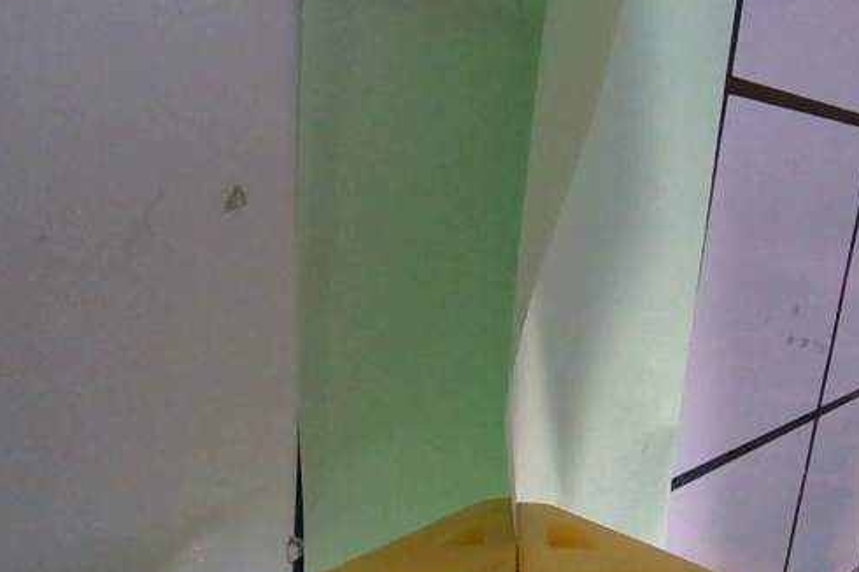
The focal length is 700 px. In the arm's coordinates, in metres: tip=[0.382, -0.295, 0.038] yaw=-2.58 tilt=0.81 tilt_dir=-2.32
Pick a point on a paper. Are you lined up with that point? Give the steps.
Paper: at (416, 211)
Where the gripper would land if lowered vertically: (392, 467)
Gap right in the picture ≈ 0.006 m
Gap up in the picture ≈ 0.041 m
Picture right, in the arm's axes = (cos(yaw), sin(yaw)) = (cos(-2.58), sin(-2.58)) = (-0.846, -0.533)
Picture up, in the arm's axes = (-sin(yaw), cos(yaw)) = (0.533, -0.846)
Move = gap right · picture right + gap up · picture up = 0.006 · (-0.846, -0.533) + 0.041 · (0.533, -0.846) = (0.017, -0.038) m
Goal = tip + move = (0.382, -0.295) + (0.017, -0.038) = (0.399, -0.333) m
Length of the move = √(0.017² + (-0.038)²) = 0.042 m
Lined up (within 0.02 m)? 0.042 ≥ 0.02, so no
